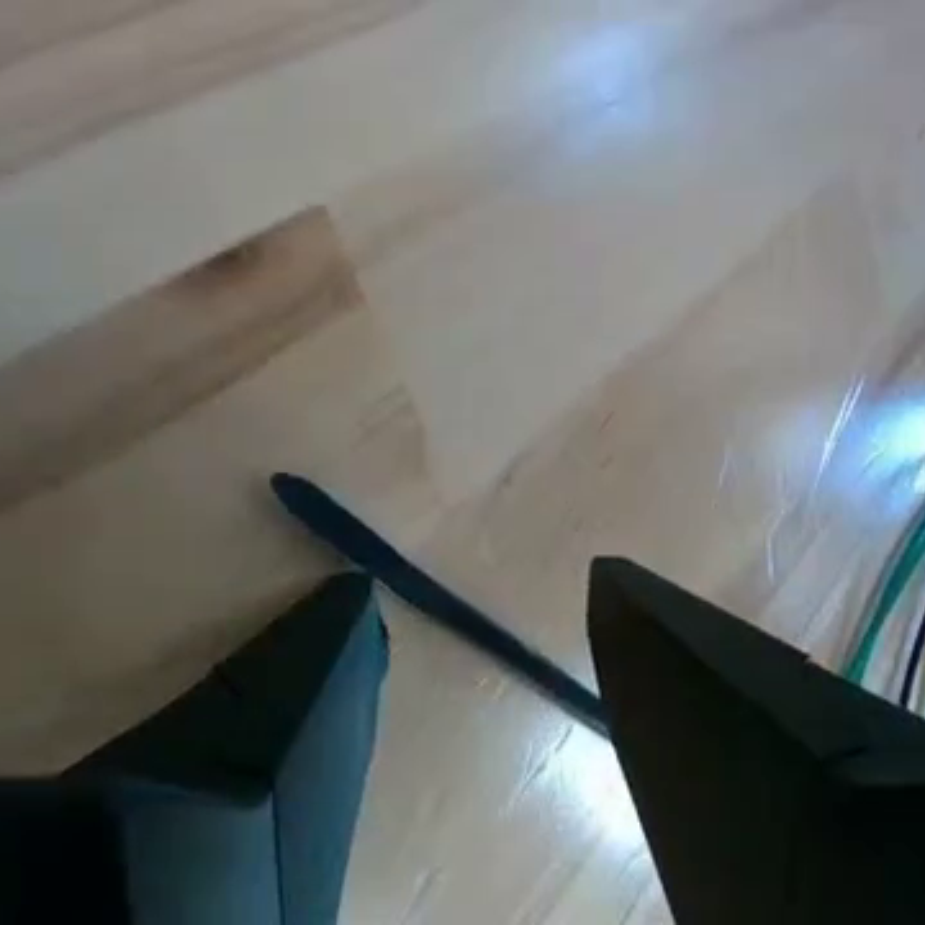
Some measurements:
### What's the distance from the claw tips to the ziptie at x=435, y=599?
11 millimeters

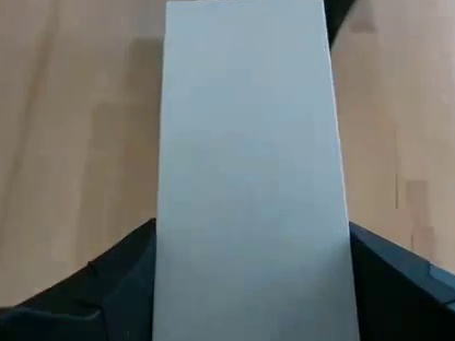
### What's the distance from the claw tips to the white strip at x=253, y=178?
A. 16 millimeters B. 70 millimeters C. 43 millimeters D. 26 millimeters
D. 26 millimeters

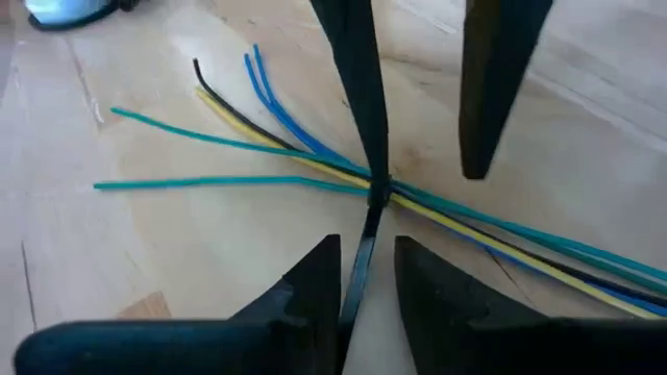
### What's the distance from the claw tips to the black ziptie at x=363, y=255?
12 millimeters

